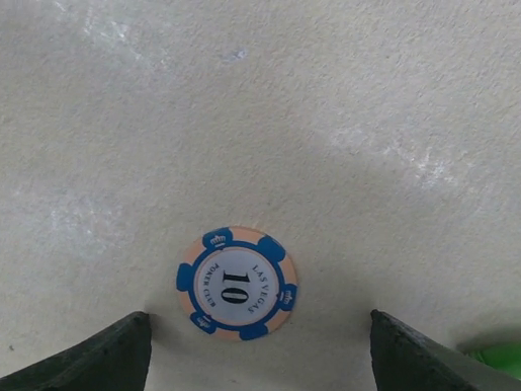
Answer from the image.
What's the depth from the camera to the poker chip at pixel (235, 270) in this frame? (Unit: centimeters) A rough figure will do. around 14 cm
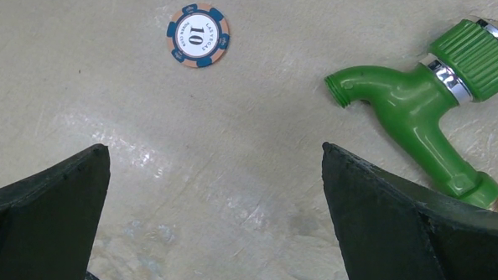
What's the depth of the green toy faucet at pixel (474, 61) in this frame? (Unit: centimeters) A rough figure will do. around 17 cm
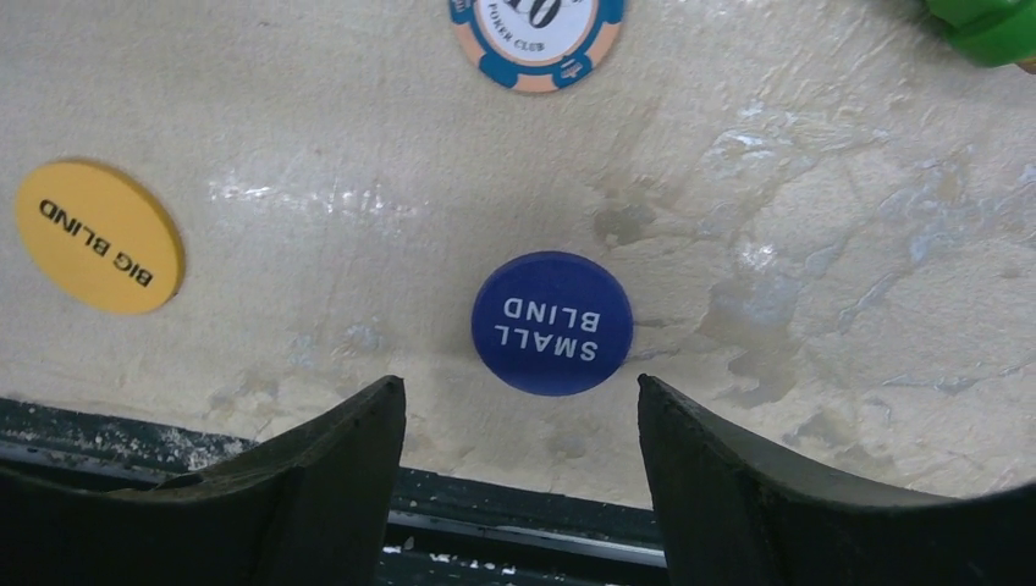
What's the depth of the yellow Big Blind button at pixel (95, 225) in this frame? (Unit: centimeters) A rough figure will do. around 15 cm
